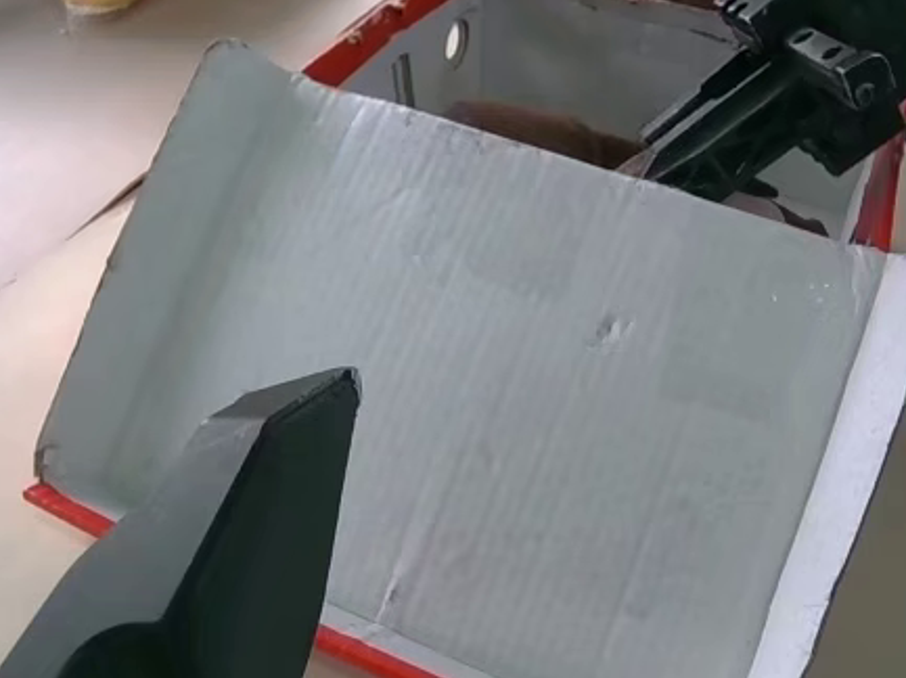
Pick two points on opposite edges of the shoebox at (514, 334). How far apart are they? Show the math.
Real size ≈ 21.4 cm
Edges: (152, 171), (869, 494)
Apparent size = √((869 − 152)² + (494 − 171)²) = 786 px
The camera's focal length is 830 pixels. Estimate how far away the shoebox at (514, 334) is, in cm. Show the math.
Depth = focal length × real size ÷ apparent size = 830 × 21.4 ÷ 786 = 22.6 cm
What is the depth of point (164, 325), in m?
0.239
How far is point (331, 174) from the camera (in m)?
0.246
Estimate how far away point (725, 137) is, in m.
0.245
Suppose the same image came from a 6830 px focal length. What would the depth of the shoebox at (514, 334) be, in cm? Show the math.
Depth = focal length × real size ÷ apparent size = 6830 × 21.4 ÷ 786 = 186.0 cm
